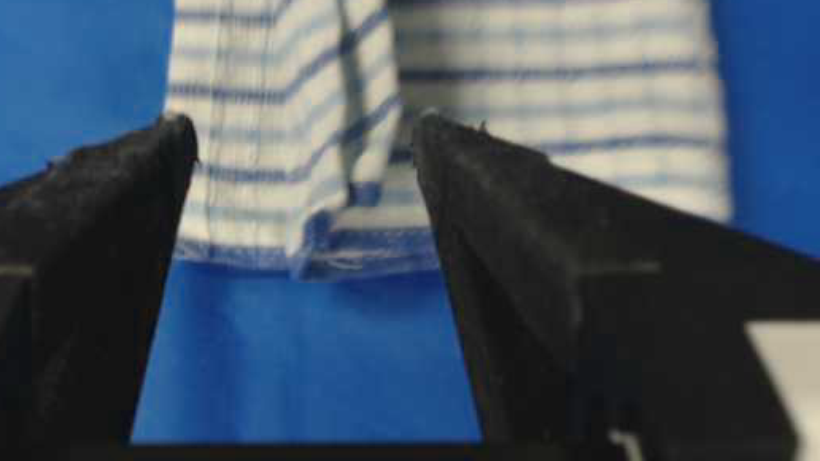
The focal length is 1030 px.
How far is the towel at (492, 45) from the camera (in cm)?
34.1
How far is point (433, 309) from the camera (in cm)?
32.9
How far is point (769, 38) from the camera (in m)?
0.347
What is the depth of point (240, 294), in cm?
33.2
